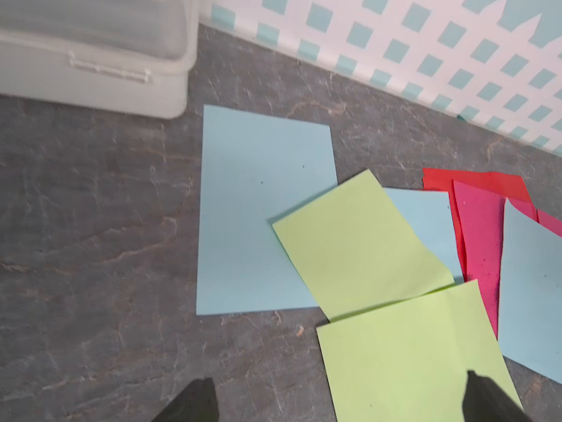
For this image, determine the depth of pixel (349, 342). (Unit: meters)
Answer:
Around 0.285 m.
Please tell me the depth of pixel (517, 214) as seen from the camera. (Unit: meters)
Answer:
It's 0.413 m away.
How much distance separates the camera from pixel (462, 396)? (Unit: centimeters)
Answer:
Depth: 28.6 cm.
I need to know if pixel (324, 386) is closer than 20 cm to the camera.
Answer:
No
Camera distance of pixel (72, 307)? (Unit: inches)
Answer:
Roughly 10.1 in from the viewpoint.
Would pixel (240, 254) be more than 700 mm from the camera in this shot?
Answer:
No
